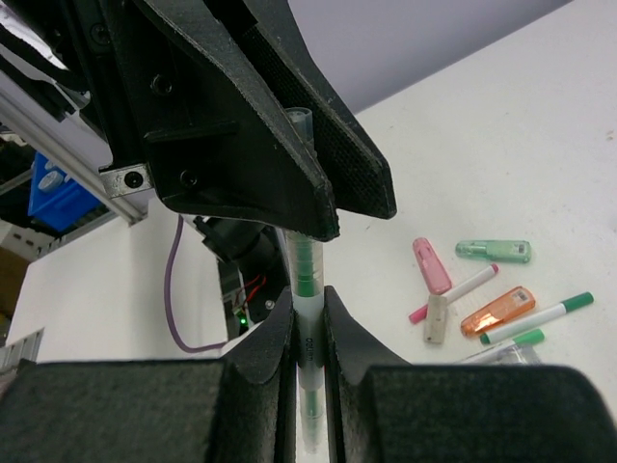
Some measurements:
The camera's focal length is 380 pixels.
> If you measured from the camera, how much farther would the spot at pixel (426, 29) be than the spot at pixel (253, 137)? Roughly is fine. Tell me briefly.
Something like 603 millimetres.
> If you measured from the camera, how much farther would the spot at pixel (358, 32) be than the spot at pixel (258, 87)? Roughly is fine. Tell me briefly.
Something like 576 millimetres.
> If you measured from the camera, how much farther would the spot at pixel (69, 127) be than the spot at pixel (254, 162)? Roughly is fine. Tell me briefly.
Something like 542 millimetres.
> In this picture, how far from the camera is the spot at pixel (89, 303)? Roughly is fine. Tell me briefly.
It's 705 millimetres away.
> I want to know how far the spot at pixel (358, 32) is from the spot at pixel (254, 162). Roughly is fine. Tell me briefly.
Somewhere around 671 millimetres.
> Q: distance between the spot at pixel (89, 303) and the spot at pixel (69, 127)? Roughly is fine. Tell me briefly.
318 millimetres or so.
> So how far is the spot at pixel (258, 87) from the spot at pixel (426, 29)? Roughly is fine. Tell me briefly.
Straight line: 732 millimetres.
